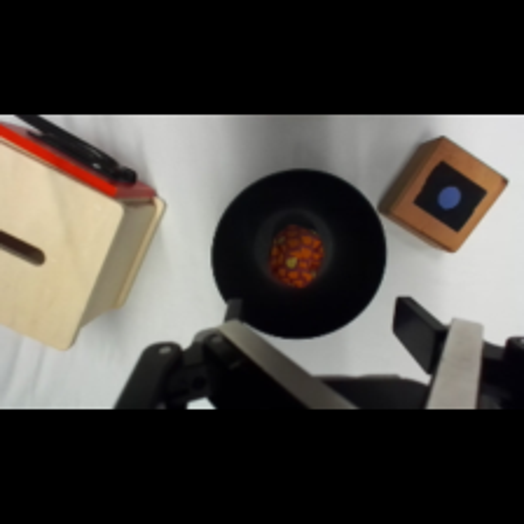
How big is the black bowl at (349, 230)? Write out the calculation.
True size ≈ 17.3 cm
Edge pixels: (214, 254), (384, 254)
Size in the image = 384 − 214 = 170 px
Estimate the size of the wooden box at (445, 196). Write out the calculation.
True size ≈ 9.1 cm
Edge pixels: (405, 168), (478, 219)
Size in the image = √((478 − 405)² + (219 − 168)²) = 89 px
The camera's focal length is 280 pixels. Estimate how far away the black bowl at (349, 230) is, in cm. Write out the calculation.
Distance from the camera = focal length × true size ÷ size in the image = 280 × 17.3 ÷ 170 = 28.5 cm
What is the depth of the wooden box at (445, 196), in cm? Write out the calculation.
Distance from the camera = focal length × true size ÷ size in the image = 280 × 9.1 ÷ 89 = 28.6 cm
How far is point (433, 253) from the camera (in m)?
0.34
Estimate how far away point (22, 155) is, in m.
0.23
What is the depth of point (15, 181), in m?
0.23
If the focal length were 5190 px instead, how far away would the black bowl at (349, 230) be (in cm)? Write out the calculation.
Distance from the camera = focal length × true size ÷ size in the image = 5190 × 17.3 ÷ 170 = 528.2 cm
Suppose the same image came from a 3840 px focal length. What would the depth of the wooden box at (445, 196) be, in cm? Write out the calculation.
Distance from the camera = focal length × true size ÷ size in the image = 3840 × 9.1 ÷ 89 = 392.6 cm
